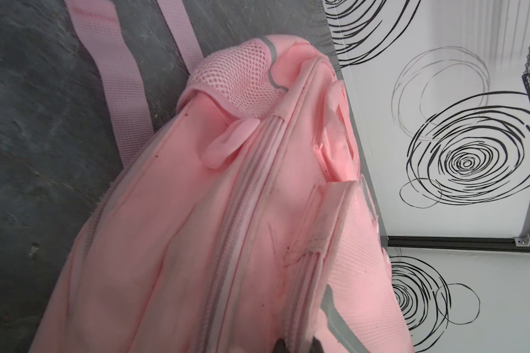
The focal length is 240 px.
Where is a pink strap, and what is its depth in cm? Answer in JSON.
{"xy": [90, 9], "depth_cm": 14.1}
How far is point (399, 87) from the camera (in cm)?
55.0
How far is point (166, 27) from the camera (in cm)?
18.0
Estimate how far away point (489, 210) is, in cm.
71.4
